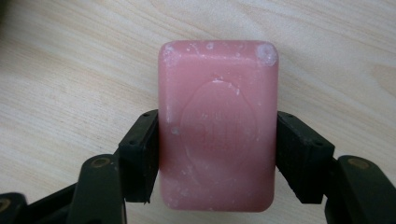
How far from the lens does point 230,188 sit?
8.5cm

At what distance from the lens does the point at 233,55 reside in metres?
0.080

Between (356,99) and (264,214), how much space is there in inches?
3.67

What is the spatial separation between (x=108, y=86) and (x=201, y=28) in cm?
7.0

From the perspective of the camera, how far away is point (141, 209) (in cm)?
13.8

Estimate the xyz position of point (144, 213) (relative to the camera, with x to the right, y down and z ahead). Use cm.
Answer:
(-3.7, 7.0, 13.9)

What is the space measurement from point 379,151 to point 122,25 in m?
0.178

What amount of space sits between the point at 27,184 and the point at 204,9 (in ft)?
0.562

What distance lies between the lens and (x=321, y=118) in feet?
0.410

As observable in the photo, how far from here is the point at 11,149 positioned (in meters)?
0.142

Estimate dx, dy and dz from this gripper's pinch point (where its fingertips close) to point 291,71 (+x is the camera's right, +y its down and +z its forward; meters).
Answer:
(0.049, -0.031, 0.011)

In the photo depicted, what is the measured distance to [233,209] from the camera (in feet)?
0.282

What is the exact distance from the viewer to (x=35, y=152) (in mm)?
141

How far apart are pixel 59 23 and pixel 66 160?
9.1 centimetres

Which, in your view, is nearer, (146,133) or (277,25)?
(146,133)

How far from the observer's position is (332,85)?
0.402 feet

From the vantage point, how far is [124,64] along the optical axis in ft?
0.426

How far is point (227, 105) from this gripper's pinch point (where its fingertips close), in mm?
32

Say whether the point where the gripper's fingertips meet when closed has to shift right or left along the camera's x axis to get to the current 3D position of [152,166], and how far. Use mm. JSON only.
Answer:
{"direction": "left", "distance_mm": 27}

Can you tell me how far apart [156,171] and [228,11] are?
10.0 centimetres

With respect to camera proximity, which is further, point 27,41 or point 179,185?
point 27,41

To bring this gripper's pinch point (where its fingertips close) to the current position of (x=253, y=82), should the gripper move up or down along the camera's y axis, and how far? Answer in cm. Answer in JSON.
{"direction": "up", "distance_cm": 1.8}

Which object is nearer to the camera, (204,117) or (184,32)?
(204,117)

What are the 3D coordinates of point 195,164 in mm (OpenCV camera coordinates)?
(-1, 22, 85)

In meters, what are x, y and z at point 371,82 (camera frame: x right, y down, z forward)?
(0.104, -0.018, 0.121)
